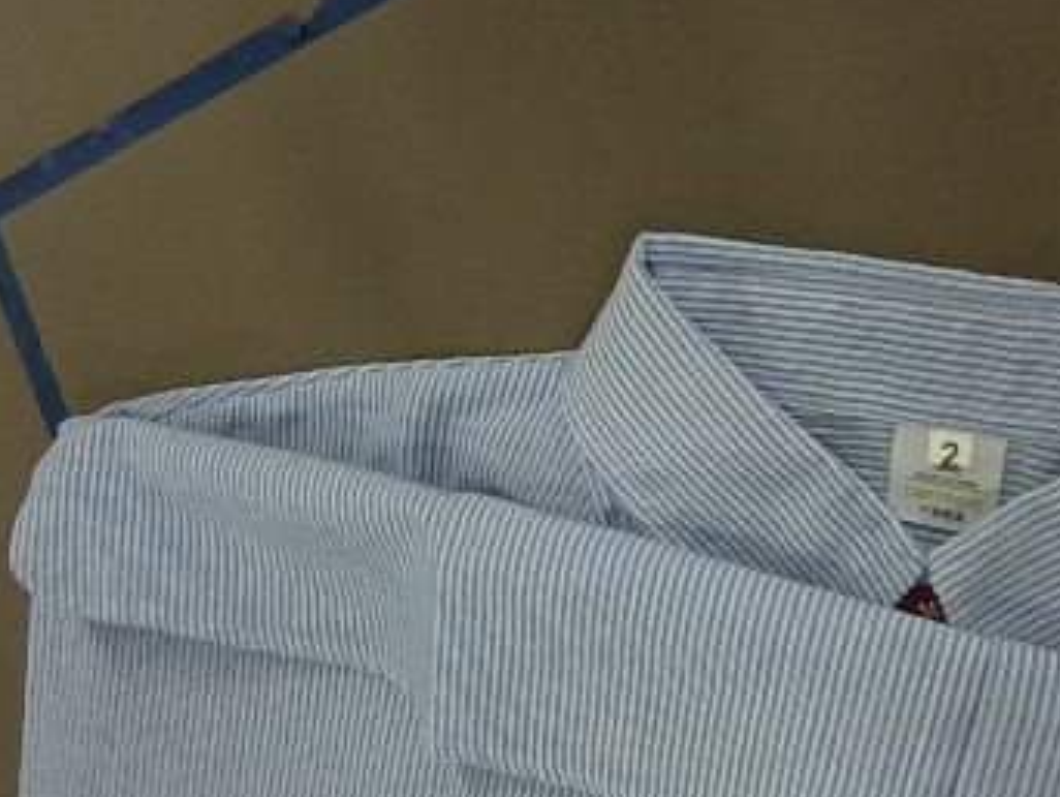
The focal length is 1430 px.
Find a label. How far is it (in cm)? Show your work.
Position in the image: (946, 469)
Edges: (892, 471), (999, 487)
Size in pixels = √((999 - 892)² + (487 - 471)²) = 108 px
Physical size ≈ 2.5 cm
Distance from the camera = focal length × physical size / size in pixels = 1430 × 2.5 / 108 = 33.1 cm
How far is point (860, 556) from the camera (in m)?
0.34
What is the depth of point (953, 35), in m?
0.32
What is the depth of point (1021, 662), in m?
0.32
